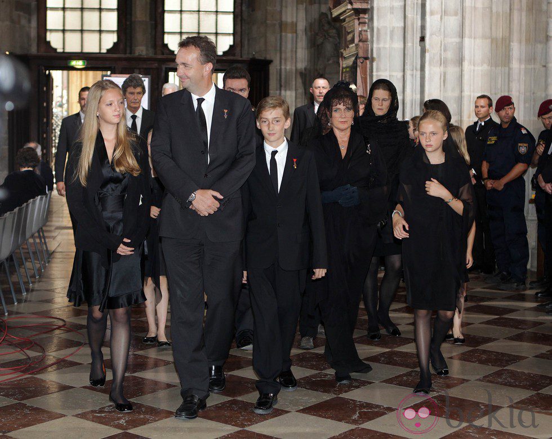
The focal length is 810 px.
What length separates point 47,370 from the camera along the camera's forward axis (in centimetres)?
538

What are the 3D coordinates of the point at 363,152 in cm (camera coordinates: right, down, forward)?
(58, -44, 534)

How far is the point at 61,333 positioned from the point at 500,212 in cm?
519

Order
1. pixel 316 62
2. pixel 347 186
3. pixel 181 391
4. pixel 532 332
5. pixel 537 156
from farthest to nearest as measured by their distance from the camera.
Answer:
pixel 316 62 > pixel 537 156 > pixel 532 332 > pixel 347 186 > pixel 181 391

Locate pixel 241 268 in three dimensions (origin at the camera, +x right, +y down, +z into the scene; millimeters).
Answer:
(-198, 282, 4645)

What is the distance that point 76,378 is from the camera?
516cm

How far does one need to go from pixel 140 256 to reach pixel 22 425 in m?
1.12

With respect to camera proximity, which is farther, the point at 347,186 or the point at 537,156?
the point at 537,156

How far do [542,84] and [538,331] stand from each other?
13.8ft

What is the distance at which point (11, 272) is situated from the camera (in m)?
9.91

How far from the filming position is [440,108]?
6.44 m

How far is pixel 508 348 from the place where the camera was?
6.01 meters

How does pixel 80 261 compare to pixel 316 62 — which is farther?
pixel 316 62

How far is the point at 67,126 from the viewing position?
802 centimetres

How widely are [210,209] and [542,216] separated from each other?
17.0ft

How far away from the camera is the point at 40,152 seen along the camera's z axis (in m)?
16.0

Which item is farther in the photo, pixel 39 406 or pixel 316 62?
pixel 316 62

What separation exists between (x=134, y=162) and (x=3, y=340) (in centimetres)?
241

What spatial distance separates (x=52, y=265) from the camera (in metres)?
10.5

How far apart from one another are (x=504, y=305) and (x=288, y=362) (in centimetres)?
348

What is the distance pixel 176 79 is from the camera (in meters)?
21.0

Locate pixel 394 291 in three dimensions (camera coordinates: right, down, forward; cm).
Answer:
(93, 57, 642)

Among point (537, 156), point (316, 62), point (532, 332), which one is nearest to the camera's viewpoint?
point (532, 332)
